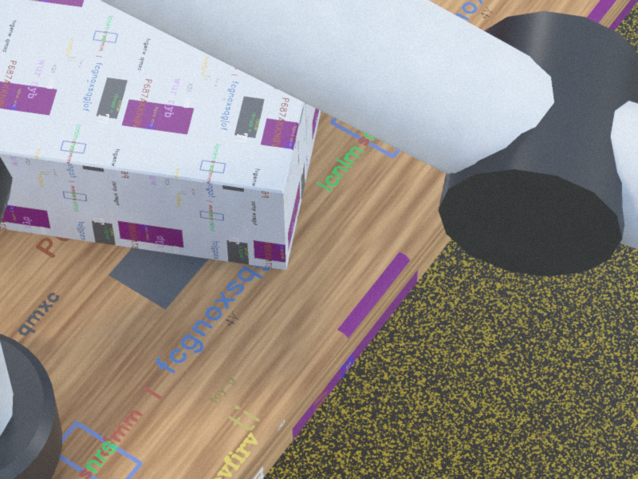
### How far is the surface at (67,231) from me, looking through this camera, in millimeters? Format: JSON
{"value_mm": 936}

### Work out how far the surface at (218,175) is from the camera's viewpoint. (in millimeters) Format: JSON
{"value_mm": 887}

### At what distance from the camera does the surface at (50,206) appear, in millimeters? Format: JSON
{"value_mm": 921}

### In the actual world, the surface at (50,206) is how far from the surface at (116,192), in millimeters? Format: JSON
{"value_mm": 34}

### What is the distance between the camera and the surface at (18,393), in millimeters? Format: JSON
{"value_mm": 860}

